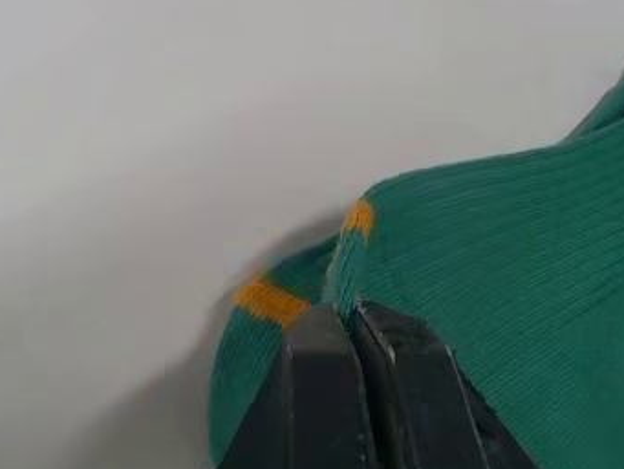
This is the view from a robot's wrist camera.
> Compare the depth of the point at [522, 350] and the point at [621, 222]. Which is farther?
the point at [621, 222]
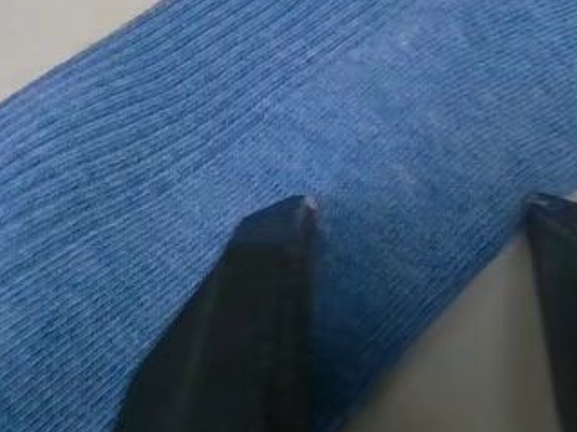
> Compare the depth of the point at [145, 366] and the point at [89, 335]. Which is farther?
the point at [89, 335]
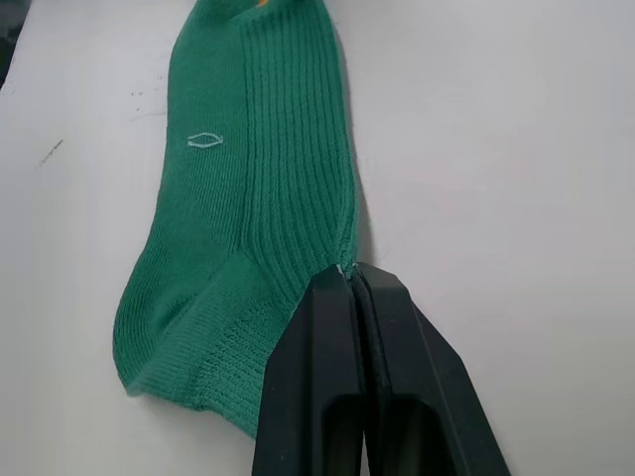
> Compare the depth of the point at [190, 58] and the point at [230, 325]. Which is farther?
the point at [190, 58]
